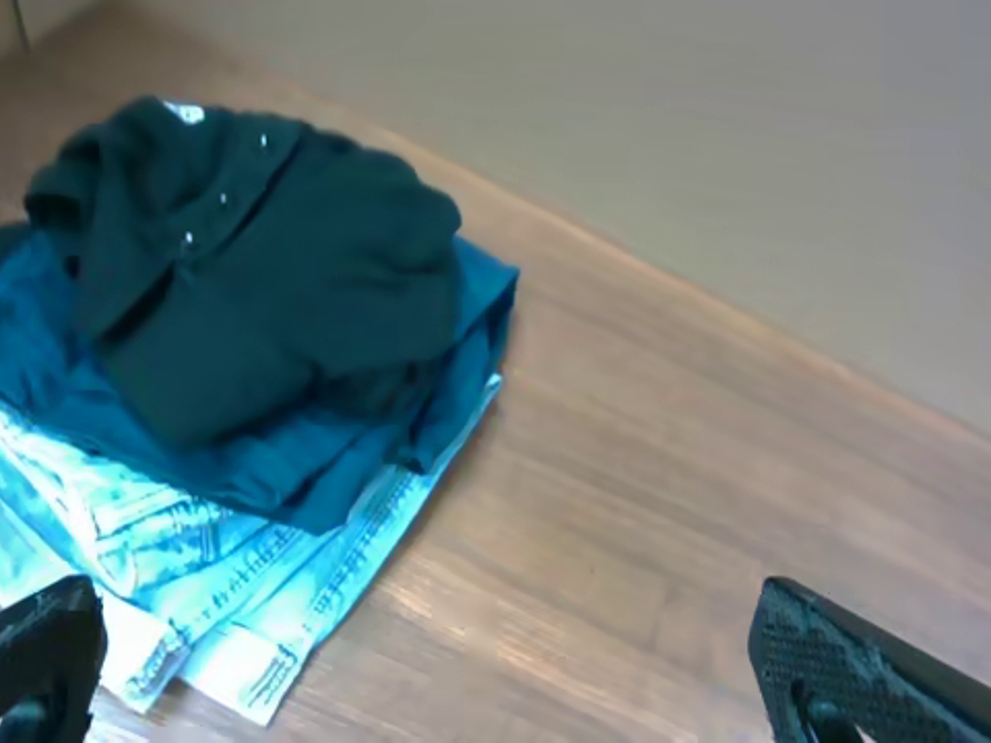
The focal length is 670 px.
From the end effector fingertips to the dark blue garment seen at (288, 471) it is 0.235 m.
To line up with the black garment seen at (250, 234), the gripper must shift left.
The camera is separated from the black garment seen at (250, 234) by 0.351 m.
